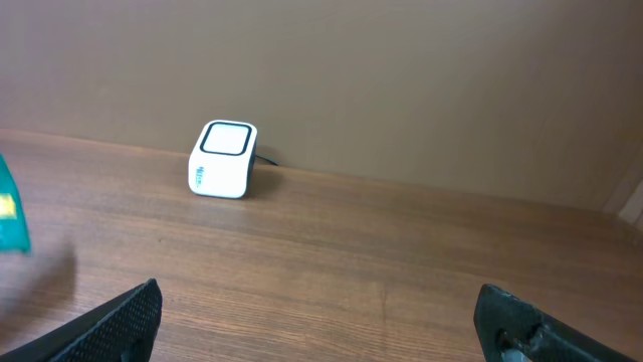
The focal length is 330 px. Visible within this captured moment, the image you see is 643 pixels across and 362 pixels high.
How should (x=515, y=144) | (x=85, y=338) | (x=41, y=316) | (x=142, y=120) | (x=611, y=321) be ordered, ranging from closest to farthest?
(x=85, y=338), (x=41, y=316), (x=611, y=321), (x=515, y=144), (x=142, y=120)

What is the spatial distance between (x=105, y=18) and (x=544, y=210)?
844 mm

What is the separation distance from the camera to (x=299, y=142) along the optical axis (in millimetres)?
616

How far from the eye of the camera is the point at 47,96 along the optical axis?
0.62 m

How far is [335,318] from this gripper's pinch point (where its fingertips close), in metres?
0.25

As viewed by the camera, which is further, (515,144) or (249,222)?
(515,144)

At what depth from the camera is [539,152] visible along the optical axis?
0.58 meters

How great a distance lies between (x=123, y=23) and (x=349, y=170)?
47.3cm

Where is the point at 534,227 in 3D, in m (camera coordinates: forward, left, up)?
(0.532, -0.357, -0.078)

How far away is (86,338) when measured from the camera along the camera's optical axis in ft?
0.22

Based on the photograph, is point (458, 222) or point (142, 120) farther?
point (142, 120)

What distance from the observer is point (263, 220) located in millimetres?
460

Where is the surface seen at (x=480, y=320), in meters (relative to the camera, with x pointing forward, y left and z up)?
(0.092, -0.046, -0.040)

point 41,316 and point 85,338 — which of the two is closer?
point 85,338

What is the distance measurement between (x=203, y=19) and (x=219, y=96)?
0.13 meters

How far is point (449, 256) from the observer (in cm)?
43.4

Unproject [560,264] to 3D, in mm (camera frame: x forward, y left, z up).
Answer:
(444, -333, -116)

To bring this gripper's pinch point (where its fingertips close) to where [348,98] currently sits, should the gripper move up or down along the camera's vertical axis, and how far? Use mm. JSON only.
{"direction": "up", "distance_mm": 180}

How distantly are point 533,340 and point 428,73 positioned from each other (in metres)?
0.54

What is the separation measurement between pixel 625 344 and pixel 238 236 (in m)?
0.44

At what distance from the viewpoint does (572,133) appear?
56.4 centimetres

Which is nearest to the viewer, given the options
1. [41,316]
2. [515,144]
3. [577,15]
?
[41,316]

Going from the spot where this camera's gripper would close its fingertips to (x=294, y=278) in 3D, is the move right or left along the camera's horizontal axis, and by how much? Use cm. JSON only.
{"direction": "left", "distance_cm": 2.6}

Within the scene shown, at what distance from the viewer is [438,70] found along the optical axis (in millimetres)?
542

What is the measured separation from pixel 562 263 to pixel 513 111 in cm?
26.0

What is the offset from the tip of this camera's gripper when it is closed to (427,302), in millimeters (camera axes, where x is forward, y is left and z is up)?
(260, -120, -98)

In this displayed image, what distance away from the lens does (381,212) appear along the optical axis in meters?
0.52
